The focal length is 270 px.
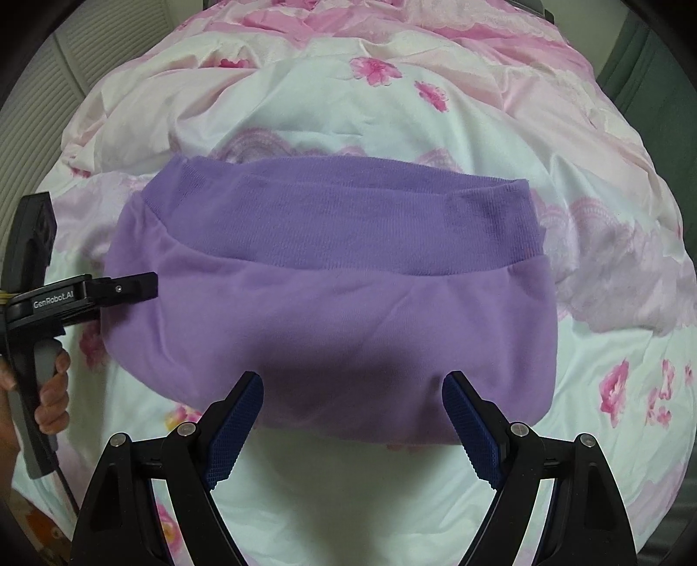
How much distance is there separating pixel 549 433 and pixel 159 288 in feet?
1.117

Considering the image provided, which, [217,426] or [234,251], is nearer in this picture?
[217,426]

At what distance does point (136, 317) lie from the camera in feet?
0.486

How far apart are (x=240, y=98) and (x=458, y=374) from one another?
26.6 centimetres

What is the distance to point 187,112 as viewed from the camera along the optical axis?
6.61 inches

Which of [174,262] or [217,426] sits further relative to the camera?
[174,262]

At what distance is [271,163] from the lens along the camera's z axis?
0.522ft

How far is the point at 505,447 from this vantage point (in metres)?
0.062

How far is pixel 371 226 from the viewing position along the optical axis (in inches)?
5.84

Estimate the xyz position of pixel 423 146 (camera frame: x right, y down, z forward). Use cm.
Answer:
(5.0, -10.8, 16.4)

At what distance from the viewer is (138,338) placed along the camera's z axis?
0.481ft

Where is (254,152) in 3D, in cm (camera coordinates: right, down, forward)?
(-7.3, -10.9, 16.9)

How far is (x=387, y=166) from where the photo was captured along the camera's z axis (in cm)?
15.3

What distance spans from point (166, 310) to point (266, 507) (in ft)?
0.552

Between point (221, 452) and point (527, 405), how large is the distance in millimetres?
149

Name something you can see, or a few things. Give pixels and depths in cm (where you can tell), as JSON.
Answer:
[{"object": "ribbed waistband", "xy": [349, 218], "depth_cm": 14.9}, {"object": "floral bedspread", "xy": [392, 109], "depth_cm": 16.0}, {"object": "small purple garment", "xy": [331, 305]}, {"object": "slatted wall panel", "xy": [52, 87]}]

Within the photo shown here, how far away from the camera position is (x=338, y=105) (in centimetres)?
16.2

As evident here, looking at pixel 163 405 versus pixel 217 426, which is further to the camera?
pixel 163 405
